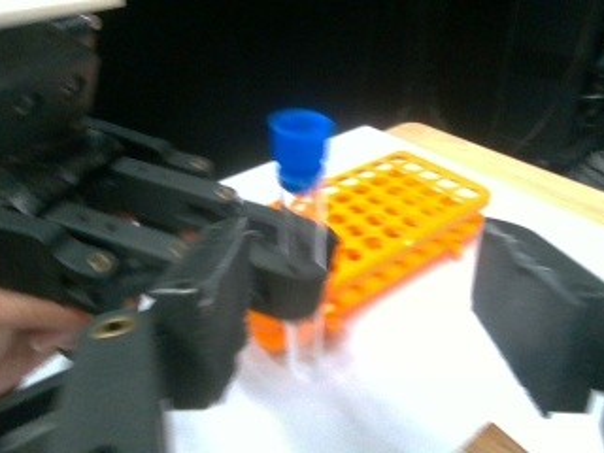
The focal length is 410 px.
[request] Hey, how wide's the blue cap seen at x=301, y=127? Answer in a sentence.
[reply] The width of the blue cap seen at x=301, y=127 is 0.014 metres.
[request] Measure the blue cap seen at x=301, y=127 for me, longest side. Answer in a sentence.
[reply] The true length of the blue cap seen at x=301, y=127, not its pixel size, is 0.023 metres.
[request] How long would a straight line from the blue cap seen at x=301, y=127 to the orange rack seen at x=404, y=204 be? Answer in a sentence.
[reply] The distance of the blue cap seen at x=301, y=127 from the orange rack seen at x=404, y=204 is about 0.260 metres.
[request] Given the blue cap seen at x=301, y=127 and the orange rack seen at x=404, y=204, return the one farther from the camera. Answer in a sentence.
[reply] Of the blue cap seen at x=301, y=127 and the orange rack seen at x=404, y=204, the one with the larger depth is the orange rack.
